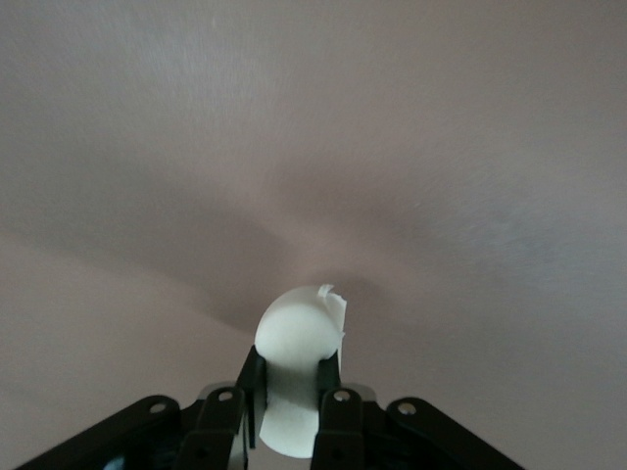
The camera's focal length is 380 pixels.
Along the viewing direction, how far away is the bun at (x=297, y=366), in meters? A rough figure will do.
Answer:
0.15 m.
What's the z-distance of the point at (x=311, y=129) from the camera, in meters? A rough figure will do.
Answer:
Looks like 0.20 m.
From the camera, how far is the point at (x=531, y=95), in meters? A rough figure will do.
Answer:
About 0.19 m.
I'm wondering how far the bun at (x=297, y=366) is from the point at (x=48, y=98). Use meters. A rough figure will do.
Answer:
Just about 0.18 m.
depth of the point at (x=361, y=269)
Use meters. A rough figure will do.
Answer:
Maybe 0.22 m.
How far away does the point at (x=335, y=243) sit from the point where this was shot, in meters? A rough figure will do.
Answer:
0.21 m or so.
